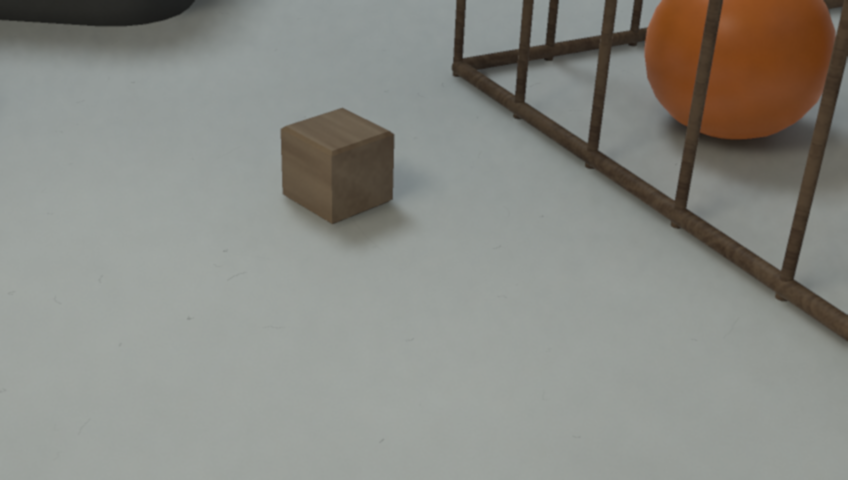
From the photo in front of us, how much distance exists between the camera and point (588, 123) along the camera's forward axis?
43.4 cm

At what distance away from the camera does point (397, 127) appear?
1.393 feet

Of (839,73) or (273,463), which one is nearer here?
(273,463)

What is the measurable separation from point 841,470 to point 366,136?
173 millimetres

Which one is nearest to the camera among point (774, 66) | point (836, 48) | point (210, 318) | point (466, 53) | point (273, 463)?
point (273, 463)

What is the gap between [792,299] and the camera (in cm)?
32.1

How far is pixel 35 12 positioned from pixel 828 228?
1.170 ft

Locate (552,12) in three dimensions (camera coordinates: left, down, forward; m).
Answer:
(-0.056, -0.099, 0.480)

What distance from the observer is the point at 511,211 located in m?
0.370

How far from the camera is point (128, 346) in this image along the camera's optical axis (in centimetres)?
29.6

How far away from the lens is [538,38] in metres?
0.516

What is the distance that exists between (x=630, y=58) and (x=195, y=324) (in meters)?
0.269

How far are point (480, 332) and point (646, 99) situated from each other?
0.188m

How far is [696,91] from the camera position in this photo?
34.0 cm

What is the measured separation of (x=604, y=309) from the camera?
1.051 feet

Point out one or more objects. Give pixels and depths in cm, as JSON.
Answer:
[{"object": "cube", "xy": [337, 164], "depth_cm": 34.7}]

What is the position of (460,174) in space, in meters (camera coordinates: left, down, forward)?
(-0.013, -0.023, 0.392)

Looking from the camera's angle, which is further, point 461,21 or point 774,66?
point 461,21
